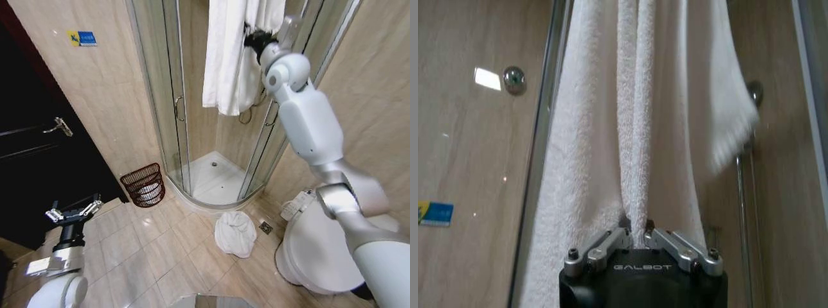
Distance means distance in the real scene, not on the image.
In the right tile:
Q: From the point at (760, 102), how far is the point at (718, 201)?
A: roughly 14.9 inches
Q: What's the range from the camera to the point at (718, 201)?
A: Estimated at 39.7 inches.
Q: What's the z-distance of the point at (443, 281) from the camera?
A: 28.6 inches.
